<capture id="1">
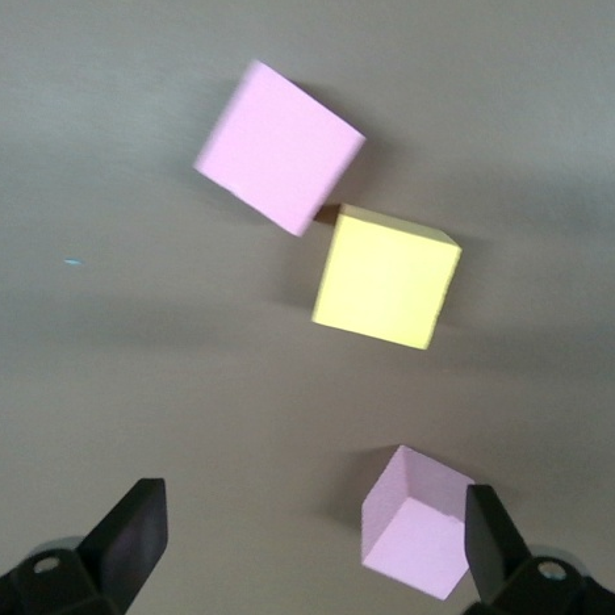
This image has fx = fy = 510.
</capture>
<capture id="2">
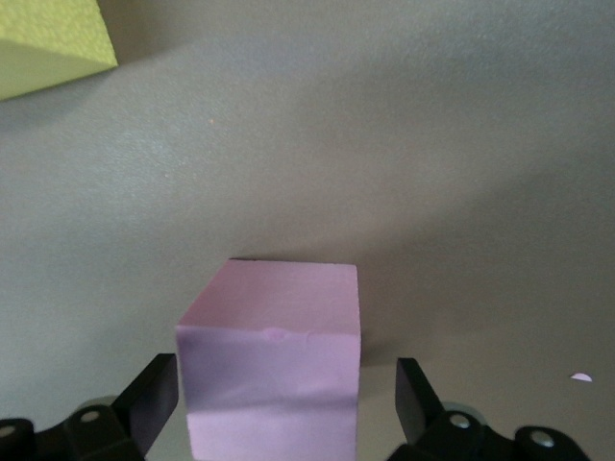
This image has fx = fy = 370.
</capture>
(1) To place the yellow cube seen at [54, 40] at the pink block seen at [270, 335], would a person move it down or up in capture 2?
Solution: down
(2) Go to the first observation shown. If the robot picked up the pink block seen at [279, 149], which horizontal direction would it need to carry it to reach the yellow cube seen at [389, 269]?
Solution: right
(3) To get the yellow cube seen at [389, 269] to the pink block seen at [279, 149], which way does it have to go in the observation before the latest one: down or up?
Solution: up
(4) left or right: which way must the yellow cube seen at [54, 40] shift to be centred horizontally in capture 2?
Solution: right
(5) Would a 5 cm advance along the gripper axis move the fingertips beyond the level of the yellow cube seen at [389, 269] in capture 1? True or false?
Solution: false
